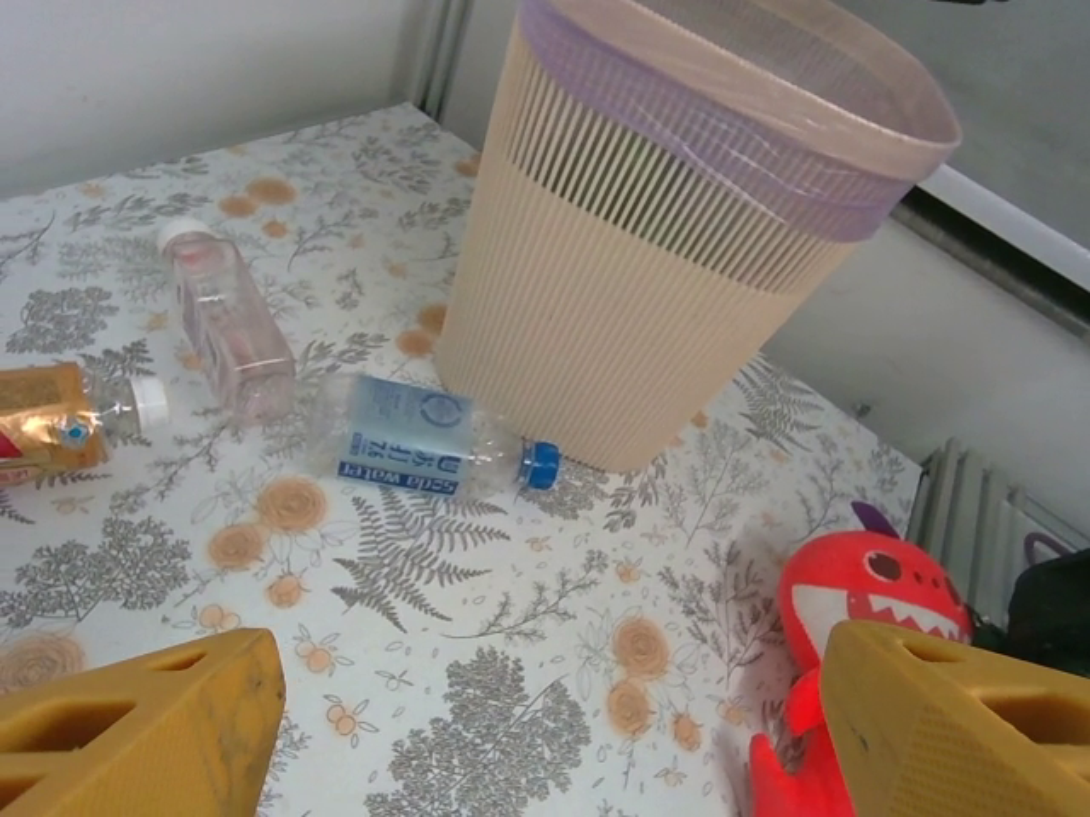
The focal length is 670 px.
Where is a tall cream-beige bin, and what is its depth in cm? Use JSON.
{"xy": [690, 160], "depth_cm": 32.1}
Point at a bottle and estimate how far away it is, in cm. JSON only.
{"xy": [247, 361], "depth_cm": 39.1}
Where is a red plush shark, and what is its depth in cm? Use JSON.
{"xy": [864, 574], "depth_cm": 41.9}
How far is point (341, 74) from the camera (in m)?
0.76
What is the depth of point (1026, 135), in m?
0.60
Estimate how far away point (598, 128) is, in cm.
32.8
